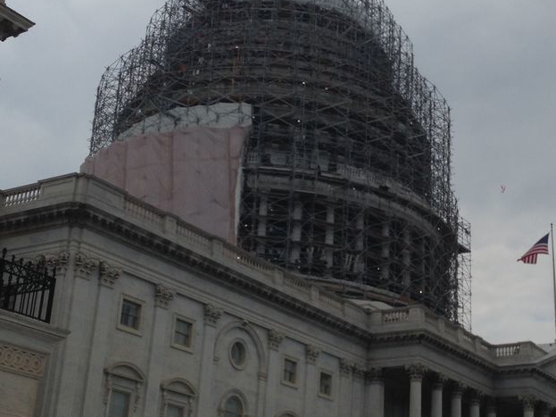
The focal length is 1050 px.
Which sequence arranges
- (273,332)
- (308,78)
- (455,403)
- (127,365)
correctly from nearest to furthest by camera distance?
(127,365), (273,332), (455,403), (308,78)

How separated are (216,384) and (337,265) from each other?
85.2ft

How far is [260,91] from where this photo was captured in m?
74.9

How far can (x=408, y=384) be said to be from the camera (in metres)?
59.5

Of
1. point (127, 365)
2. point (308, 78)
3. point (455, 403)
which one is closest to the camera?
point (127, 365)

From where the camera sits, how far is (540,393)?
211 ft

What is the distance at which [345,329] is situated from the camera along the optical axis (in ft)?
185

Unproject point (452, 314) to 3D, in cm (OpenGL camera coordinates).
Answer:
(1332, -810, -7909)

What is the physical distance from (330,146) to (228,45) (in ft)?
36.4

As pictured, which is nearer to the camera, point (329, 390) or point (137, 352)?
point (137, 352)

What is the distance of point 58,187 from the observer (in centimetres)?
4283

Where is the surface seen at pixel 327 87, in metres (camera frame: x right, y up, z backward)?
(3.70, 8.90, -77.31)

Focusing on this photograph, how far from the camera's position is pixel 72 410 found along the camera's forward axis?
40.5 m

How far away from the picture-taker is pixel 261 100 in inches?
2950

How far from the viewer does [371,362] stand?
5831 cm

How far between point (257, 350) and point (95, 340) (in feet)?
35.0

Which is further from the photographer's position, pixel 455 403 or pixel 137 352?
pixel 455 403

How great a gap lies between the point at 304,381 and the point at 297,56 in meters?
31.7

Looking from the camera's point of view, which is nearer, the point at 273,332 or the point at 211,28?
the point at 273,332

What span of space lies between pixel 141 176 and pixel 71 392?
73.1 feet

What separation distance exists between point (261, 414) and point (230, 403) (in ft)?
6.40

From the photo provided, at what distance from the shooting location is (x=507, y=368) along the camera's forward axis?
64.0 m

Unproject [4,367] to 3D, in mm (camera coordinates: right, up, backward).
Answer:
(-4294, -2507, -16909)
